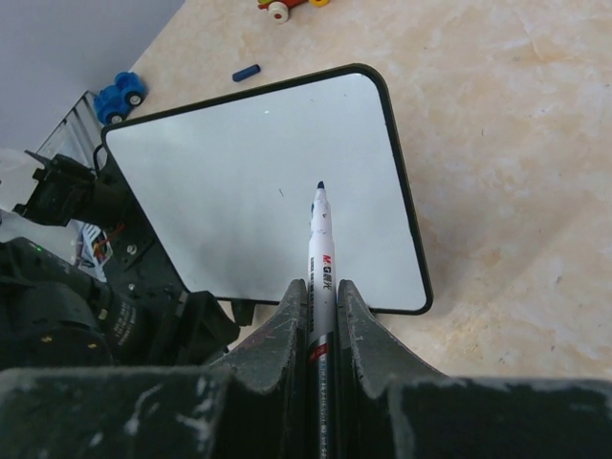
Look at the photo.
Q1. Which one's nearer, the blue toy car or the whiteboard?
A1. The nearer one is the whiteboard.

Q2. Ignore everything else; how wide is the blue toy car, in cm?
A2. Close to 5.2 centimeters.

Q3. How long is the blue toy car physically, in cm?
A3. Roughly 9.5 centimeters at its longest.

